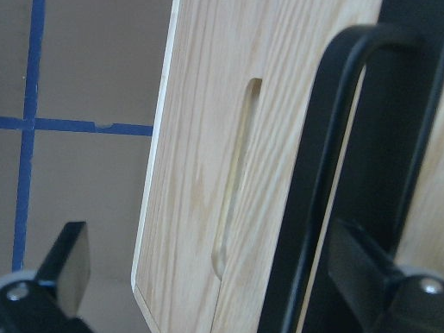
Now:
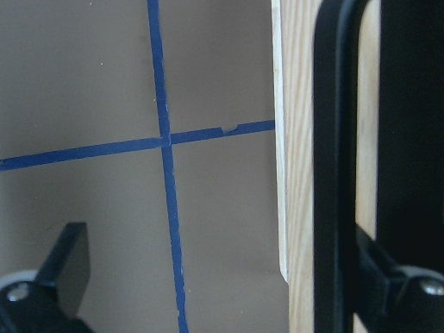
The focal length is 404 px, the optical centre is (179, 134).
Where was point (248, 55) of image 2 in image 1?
[138, 54]
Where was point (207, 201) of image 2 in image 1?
[64, 197]
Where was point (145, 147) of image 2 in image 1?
[3, 126]
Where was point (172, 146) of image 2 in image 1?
[35, 131]
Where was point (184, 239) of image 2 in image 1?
[31, 232]
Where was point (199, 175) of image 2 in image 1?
[60, 168]
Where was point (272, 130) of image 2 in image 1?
[148, 136]
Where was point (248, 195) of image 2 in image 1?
[111, 198]
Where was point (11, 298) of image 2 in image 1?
on the gripper
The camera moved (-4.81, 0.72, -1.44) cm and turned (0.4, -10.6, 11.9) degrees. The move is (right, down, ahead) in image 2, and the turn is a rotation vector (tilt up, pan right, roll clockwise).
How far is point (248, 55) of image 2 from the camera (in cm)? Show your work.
Match in image 1: (138, 54)
Lens distortion: small
Without the rotation = (138, 54) rotated by (-0.4, 10.6, -11.9) degrees = (197, 60)
Shift in x = 197 - 248 = -51 px
Pixels from centre = 197 - 179 = 18 px
Depth = (focal length * move right - pixels from centre * move ahead) / shift = (404 * (-4.81) - 18 * (-1.44)) / (-51) = (-1943.24 - (-25.92)) / (-51) = -1917.32 / (-51) = 37.6 cm
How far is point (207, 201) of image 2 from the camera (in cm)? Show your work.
Match in image 1: (64, 197)
Lens distortion: small
Without the rotation = (64, 197) rotated by (-0.4, 10.6, -11.9) degrees = (156, 212)
Shift in x = 156 - 207 = -51 px
Pixels from centre = 156 - 179 = -23 px
Depth = (focal length * move right - pixels from centre * move ahead) / shift = (404 * (-4.81) - (-23) * (-1.44)) / (-51) = (-1943.24 - 33.12) / (-51) = -1976.36 / (-51) = 38.8 cm
